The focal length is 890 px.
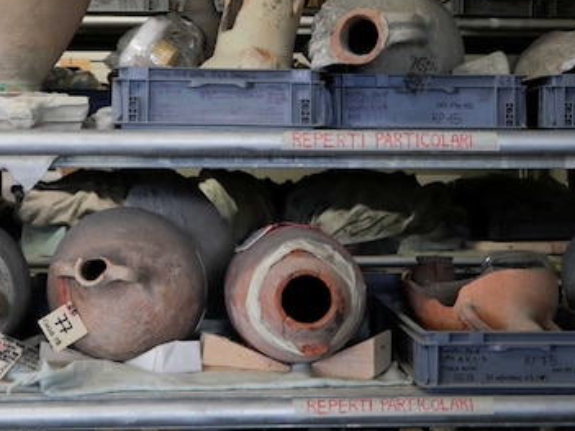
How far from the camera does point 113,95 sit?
2335 millimetres

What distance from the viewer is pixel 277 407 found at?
2275mm

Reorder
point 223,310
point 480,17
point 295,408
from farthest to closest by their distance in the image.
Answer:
point 480,17 > point 223,310 > point 295,408

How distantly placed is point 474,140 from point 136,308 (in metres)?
0.98

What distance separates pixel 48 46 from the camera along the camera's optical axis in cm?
257

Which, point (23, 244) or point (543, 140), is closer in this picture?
point (543, 140)

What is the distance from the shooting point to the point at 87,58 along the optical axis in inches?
240

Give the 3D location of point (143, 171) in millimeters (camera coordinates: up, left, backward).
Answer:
(145, 465, -2873)

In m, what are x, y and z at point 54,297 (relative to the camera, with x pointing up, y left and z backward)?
(-0.21, 0.62, -2.39)

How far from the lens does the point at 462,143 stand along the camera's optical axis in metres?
2.31

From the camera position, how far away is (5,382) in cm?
236

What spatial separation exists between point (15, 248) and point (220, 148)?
29.5 inches

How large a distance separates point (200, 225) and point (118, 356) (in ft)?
1.59

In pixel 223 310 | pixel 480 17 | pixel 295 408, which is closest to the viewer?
pixel 295 408

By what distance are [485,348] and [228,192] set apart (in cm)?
134

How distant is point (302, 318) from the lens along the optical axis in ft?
8.29

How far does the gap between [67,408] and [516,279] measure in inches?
48.0

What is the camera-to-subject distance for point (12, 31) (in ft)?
8.16

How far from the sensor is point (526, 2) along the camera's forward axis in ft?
16.7

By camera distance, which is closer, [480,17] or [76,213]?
[76,213]

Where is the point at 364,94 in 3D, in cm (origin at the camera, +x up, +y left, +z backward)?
(33, -21, -239)

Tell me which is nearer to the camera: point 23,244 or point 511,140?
point 511,140

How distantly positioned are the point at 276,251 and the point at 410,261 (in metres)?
1.12
